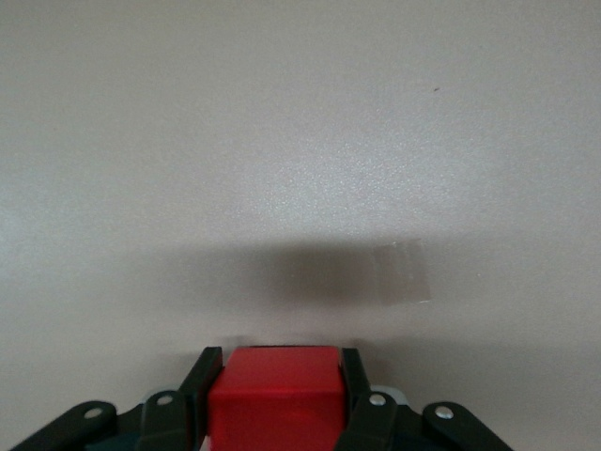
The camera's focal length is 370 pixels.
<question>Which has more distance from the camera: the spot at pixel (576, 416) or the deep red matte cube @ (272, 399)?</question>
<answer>the spot at pixel (576, 416)</answer>
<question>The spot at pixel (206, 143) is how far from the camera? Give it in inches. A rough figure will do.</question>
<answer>about 7 inches</answer>
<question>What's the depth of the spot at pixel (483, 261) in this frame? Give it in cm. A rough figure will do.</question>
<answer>about 17 centimeters</answer>
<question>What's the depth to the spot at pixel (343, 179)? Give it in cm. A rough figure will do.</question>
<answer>about 17 centimeters</answer>
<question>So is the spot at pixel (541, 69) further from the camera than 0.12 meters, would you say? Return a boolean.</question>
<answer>true</answer>
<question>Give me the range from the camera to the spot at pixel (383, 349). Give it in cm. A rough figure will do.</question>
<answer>about 17 centimeters</answer>
